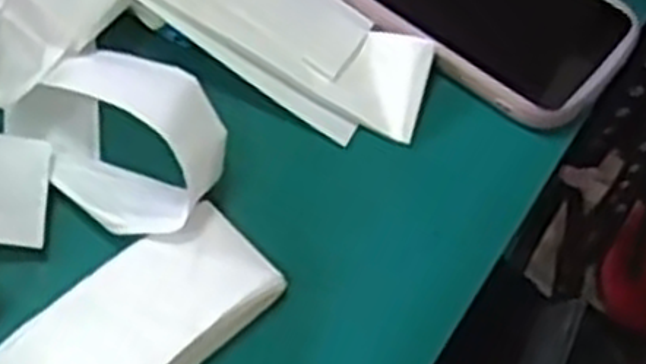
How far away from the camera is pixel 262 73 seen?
0.456 m

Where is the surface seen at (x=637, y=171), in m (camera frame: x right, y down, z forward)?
(0.277, -0.009, 0.984)

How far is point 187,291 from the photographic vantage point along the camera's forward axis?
1.309 ft

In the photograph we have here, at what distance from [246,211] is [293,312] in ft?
0.152

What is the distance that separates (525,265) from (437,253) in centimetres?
87.5

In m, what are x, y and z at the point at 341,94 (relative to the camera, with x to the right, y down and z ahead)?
(0.008, -0.037, 0.462)

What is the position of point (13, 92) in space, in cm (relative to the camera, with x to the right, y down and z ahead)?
(-12.0, -3.5, 41.6)

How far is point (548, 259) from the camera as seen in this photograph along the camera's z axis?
1.319 m

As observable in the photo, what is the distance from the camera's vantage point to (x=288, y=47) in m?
0.461

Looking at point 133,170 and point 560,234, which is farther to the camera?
point 560,234

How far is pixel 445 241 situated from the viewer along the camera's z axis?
0.438 metres

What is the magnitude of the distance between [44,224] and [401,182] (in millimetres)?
146

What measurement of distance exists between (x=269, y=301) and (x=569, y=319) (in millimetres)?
179

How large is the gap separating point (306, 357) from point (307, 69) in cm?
12.7

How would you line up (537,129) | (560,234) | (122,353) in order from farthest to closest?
(560,234), (537,129), (122,353)

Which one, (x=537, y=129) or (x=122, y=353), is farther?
(x=537, y=129)

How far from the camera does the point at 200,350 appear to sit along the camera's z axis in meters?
0.393

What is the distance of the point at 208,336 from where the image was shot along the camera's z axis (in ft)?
1.294

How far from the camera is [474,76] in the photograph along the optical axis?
18.73 inches

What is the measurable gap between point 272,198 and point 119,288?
0.075m

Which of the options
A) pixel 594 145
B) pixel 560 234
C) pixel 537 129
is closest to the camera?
pixel 537 129

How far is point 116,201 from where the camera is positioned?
421 millimetres

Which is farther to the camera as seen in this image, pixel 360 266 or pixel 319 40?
pixel 319 40
